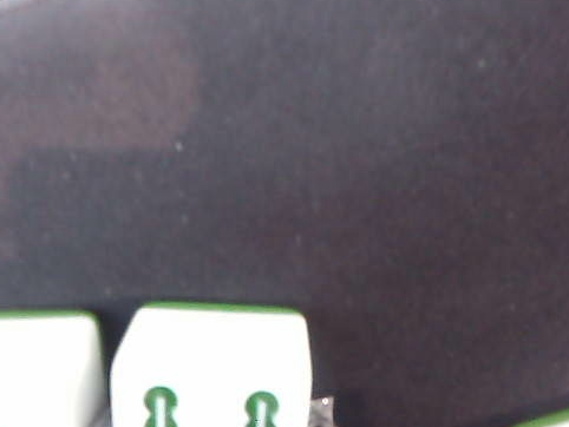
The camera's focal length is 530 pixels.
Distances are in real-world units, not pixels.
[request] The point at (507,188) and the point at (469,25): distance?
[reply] 1.2 inches
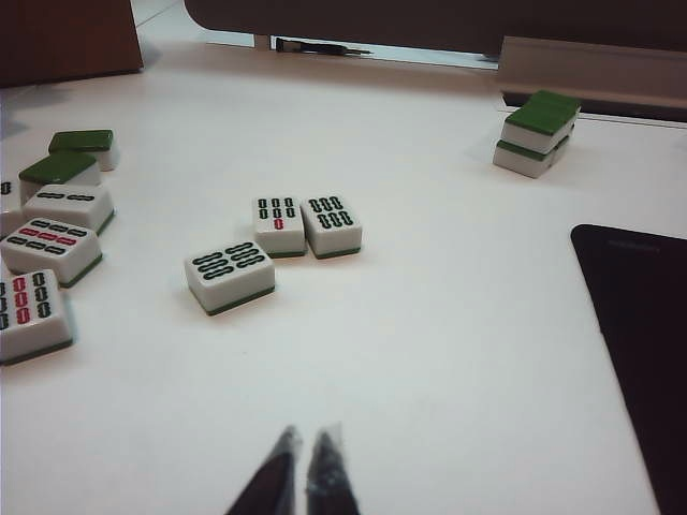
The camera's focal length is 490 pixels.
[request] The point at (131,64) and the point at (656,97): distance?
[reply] 26.3 inches
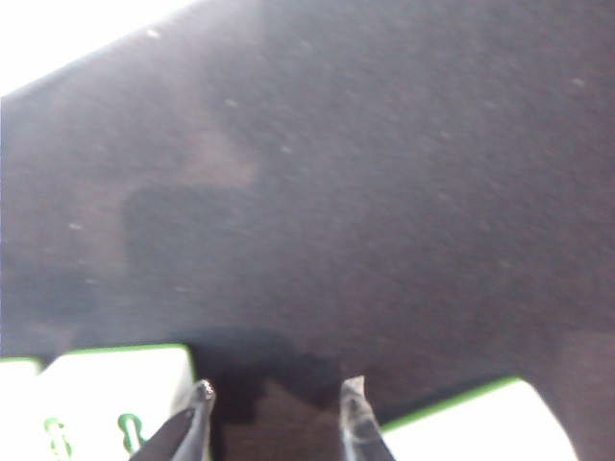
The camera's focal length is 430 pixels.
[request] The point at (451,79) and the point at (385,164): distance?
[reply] 0.9 inches
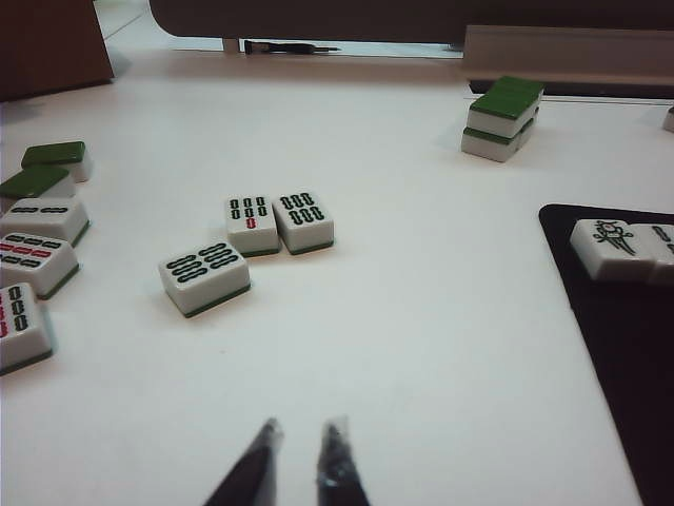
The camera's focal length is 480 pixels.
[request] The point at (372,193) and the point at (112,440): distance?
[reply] 10.1 inches
